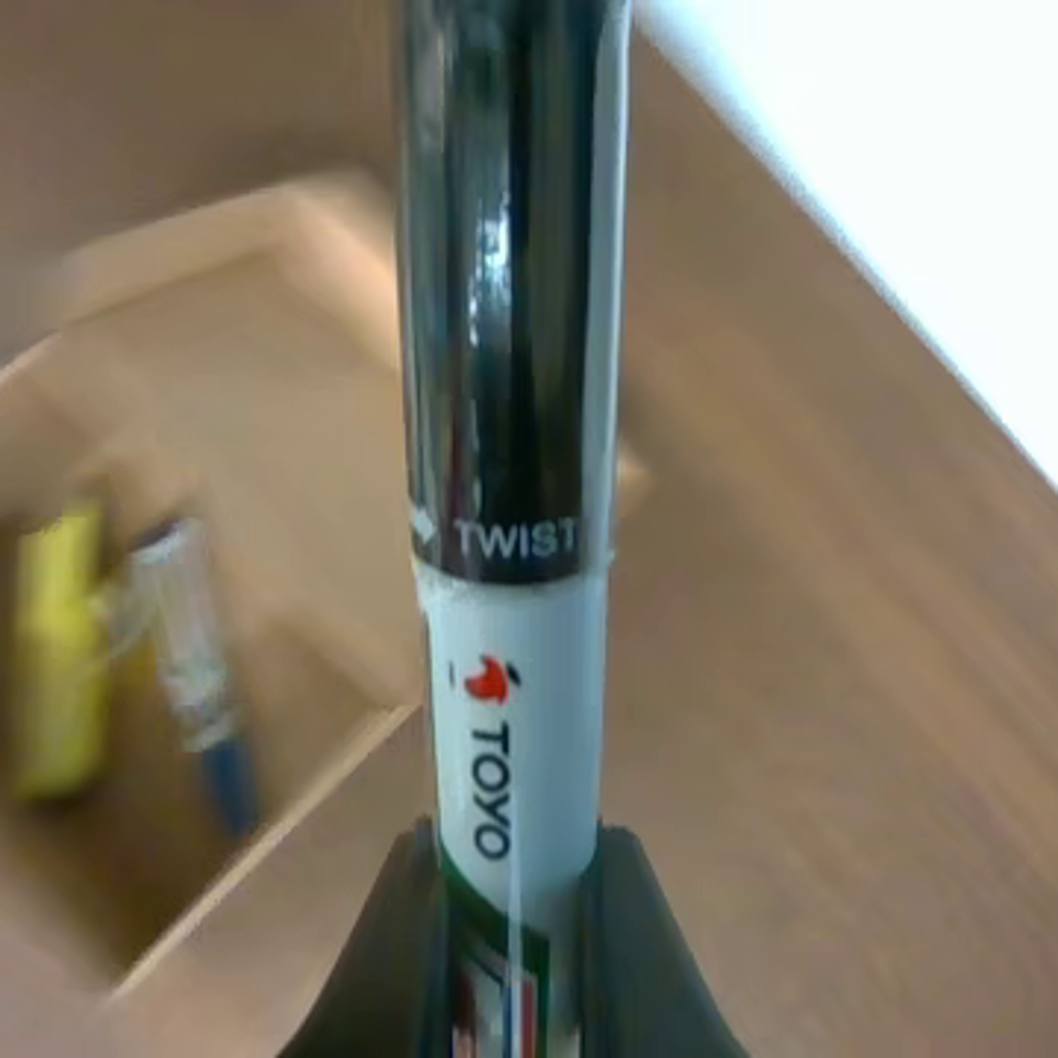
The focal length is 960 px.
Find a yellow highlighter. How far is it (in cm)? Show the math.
Location: (57, 721)
Opposite edges: (60, 518), (60, 794)
Size in pixels = 794 - 518 = 276 px
True size ≈ 11.4 cm
Distance = focal length × true size / size in pixels = 960 × 11.4 / 276 = 39.7 cm
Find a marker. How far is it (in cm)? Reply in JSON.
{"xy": [515, 63], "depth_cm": 5.5}
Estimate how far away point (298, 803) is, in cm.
41.8
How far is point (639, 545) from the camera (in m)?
0.47
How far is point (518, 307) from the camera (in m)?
0.06
